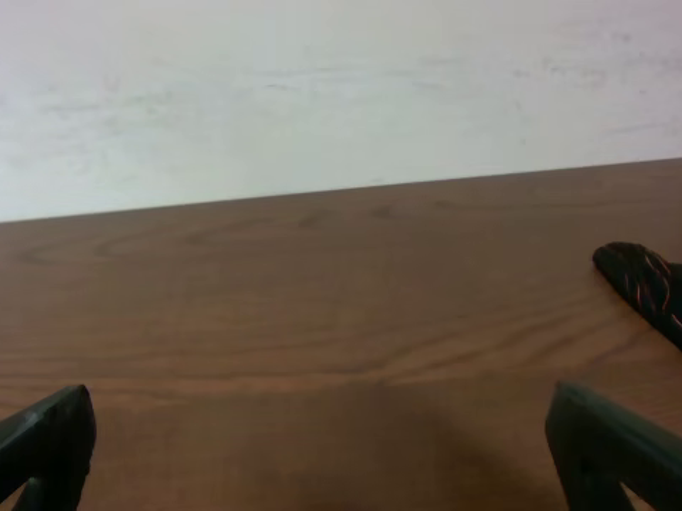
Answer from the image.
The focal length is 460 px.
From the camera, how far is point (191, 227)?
It's about 54.3cm away.

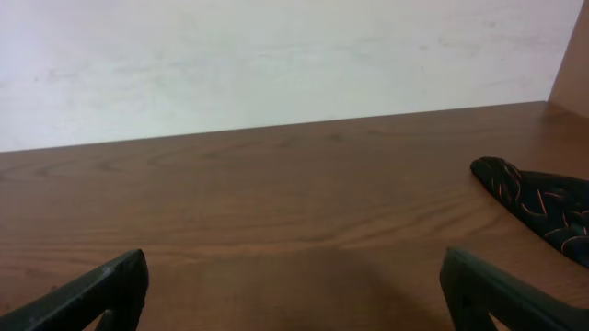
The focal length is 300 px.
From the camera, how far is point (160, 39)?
It's about 51.1cm away.

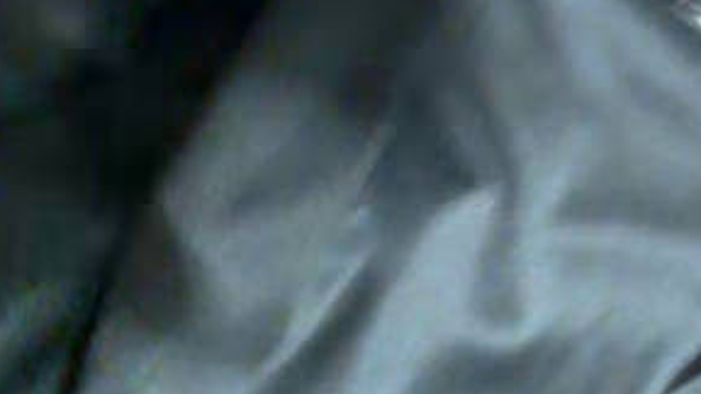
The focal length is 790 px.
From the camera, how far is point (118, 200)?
It's about 13.2cm away.

